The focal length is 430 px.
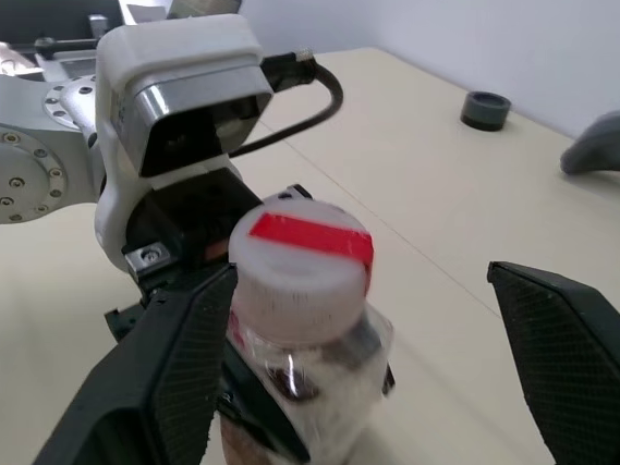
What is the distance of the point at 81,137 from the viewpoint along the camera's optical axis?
203 millimetres

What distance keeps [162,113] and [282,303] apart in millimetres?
58

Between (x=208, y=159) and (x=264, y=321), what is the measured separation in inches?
2.90

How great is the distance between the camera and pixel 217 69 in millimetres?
121

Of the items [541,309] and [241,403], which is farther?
[241,403]

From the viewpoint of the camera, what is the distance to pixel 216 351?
0.287ft

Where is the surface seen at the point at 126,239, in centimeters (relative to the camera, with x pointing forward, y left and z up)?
(18.2, 7.7, -0.3)

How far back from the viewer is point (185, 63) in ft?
0.380

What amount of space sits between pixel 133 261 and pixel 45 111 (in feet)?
0.334

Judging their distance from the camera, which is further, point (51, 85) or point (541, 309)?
point (51, 85)

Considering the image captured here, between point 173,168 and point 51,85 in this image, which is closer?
point 173,168

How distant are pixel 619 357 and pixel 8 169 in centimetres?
23.1

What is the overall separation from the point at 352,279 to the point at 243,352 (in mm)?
41

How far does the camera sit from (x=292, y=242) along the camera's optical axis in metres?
0.120

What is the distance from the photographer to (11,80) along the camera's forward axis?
206 mm

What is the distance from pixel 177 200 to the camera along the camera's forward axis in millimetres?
160

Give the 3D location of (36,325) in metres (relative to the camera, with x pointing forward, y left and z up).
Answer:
(0.304, 0.192, -0.065)

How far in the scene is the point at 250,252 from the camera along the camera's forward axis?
11.8cm

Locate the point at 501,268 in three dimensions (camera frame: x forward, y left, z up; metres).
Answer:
(0.099, -0.045, -0.008)

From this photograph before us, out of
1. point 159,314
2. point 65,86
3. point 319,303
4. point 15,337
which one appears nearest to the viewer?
point 159,314

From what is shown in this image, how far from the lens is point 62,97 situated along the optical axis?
0.686 ft

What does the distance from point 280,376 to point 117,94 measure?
9.1 centimetres

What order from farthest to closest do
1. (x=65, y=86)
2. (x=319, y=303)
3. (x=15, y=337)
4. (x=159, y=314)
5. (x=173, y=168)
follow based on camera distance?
(x=15, y=337), (x=65, y=86), (x=173, y=168), (x=319, y=303), (x=159, y=314)
